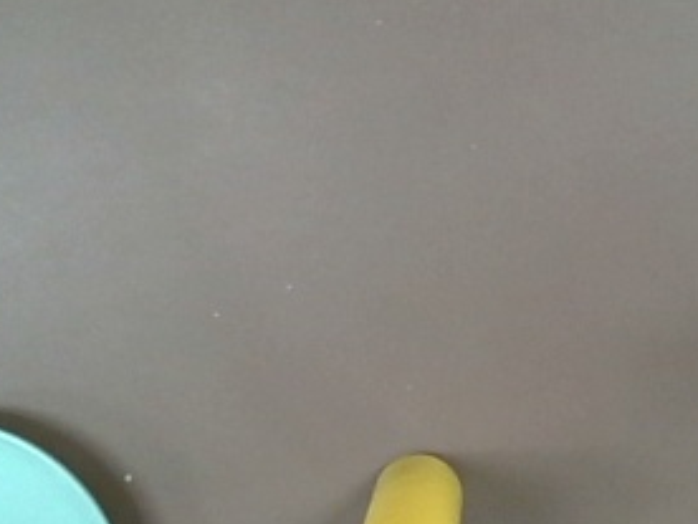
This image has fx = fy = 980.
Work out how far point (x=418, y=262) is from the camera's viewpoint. approximately 0.519 metres
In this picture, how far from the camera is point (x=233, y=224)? approximately 0.530 metres
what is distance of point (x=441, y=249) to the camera approximately 0.517 metres
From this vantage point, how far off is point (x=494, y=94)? approximately 0.502 metres
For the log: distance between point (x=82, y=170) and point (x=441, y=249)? approximately 0.199 metres
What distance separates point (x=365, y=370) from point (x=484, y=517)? approximately 0.103 metres
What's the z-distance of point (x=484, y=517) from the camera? approximately 0.532 metres
